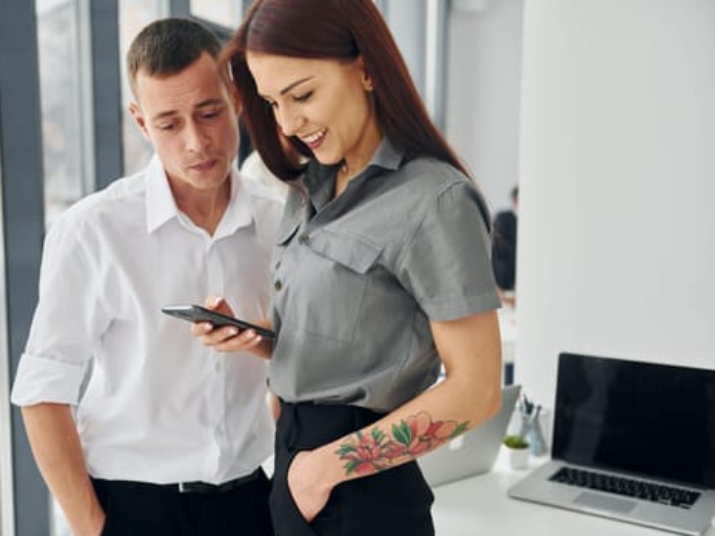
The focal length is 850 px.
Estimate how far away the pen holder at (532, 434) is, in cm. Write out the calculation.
Edge pixels: (529, 416), (539, 457)
Real span: about 11.6 cm
Apparent span = sqrt((539 - 529)^2 + (457 - 416)^2) = 42 px
Depth = focal length * real span / apparent span = 850 * 11.6 / 42 = 234.8 cm
